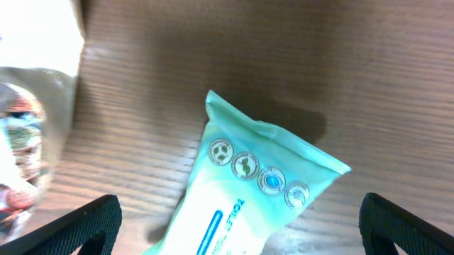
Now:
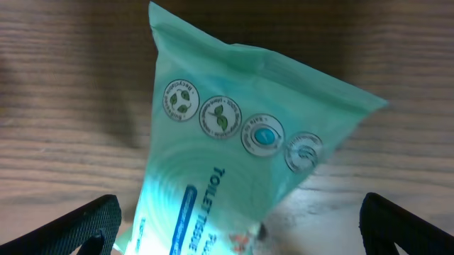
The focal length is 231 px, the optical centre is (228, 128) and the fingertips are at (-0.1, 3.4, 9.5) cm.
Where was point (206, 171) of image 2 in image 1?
[231, 200]
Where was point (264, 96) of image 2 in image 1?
[274, 155]
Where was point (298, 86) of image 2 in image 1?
[294, 151]
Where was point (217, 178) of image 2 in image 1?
[239, 206]
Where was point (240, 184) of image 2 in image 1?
[254, 212]
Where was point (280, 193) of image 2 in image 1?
[280, 221]
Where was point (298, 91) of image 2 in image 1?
[294, 155]
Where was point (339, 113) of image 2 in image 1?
[320, 172]
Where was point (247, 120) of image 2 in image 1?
[262, 169]
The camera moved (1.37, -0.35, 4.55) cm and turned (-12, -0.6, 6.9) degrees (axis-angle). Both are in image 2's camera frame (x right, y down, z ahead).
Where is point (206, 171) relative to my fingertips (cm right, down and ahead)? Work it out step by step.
Same point in image 1: (231, 200)
Lens distortion: small
Without the rotation = (231, 200) rotated by (12, 0.6, -6.9) degrees = (239, 149)
Shift in x = 239 - 206 = 33 px
Pixels from centre = 239 - 228 = 11 px
Depth = (focal length * move right - pixels from centre * move ahead) / shift = (231 * 1.37 - 11 * 4.55) / 33 = (316.47 - 50.05) / 33 = 266.42 / 33 = 8.1 cm
Right of the camera = (x - centre x) * depth / focal length = (206 - 228) * 8.1 / 231 = -0.8 cm
Down from the camera = (y - centre y) * depth / focal length = (171 - 128) * 8.1 / 231 = 1.5 cm
Offset = (right, down, depth) - fingertips = (-0.8, 1.5, 8.1) - (-0.1, 3.4, 9.5) = (-0.7, -1.9, -1.4) cm
Would closing now pinch that exact spot? no
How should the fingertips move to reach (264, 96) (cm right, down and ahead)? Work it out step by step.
Same point in image 1: (274, 155)
Lens distortion: small, but the point shifts too little to triangulate reliably
Estimated depth ~ 8.0 cm
Right of the camera = (x - centre x) * depth / focal length = (264 - 228) * 8.0 / 231 = 1.2 cm
Down from the camera = (y - centre y) * depth / focal length = (96 - 128) * 8.0 / 231 = -1.1 cm
Offset = (right, down, depth) - fingertips = (1.2, -1.1, 8.0) - (-0.1, 3.4, 9.5) = (1.3, -4.5, -1.5) cm
Would closing now pinch that exact spot? no
